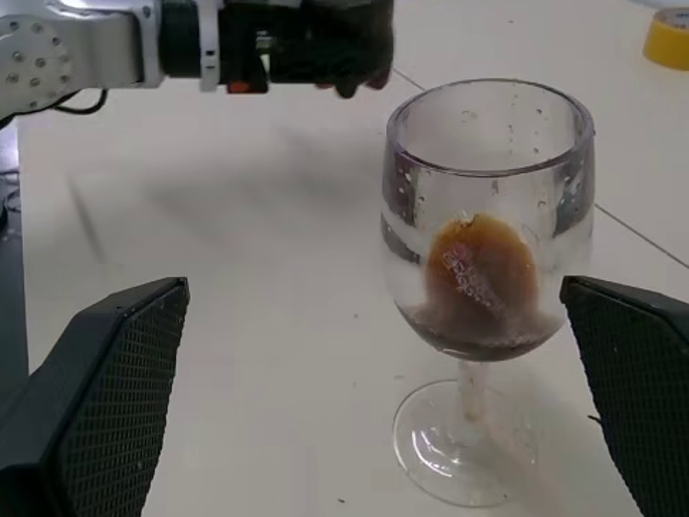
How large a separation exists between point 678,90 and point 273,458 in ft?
1.634

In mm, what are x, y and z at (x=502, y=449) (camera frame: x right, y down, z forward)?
(73, 89, 264)

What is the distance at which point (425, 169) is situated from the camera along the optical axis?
14.5 centimetres

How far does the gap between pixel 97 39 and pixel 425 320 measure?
0.860 feet

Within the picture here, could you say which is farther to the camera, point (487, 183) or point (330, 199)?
point (330, 199)

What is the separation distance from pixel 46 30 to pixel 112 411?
11.92 inches

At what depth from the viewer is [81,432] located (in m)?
0.061

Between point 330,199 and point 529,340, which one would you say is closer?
point 529,340

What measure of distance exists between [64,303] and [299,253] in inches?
5.95

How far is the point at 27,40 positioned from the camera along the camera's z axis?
293 millimetres

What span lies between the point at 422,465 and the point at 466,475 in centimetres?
2.0

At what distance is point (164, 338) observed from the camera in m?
0.088

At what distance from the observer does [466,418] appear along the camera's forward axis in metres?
0.252

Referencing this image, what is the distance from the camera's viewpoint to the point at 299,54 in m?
0.336

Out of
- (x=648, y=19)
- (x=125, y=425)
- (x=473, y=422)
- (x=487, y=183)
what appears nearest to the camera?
(x=125, y=425)

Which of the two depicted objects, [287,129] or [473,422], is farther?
[287,129]

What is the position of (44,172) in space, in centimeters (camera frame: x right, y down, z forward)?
(-25.2, -7.2, 45.2)

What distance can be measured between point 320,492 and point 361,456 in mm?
26

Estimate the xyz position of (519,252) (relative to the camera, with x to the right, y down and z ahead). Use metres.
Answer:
(0.046, -0.002, 0.151)

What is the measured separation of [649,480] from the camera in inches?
3.18

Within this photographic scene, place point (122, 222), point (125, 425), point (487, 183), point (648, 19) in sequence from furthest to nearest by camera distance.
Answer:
point (648, 19)
point (122, 222)
point (487, 183)
point (125, 425)

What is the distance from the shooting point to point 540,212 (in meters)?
0.146

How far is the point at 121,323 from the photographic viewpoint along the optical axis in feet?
0.243
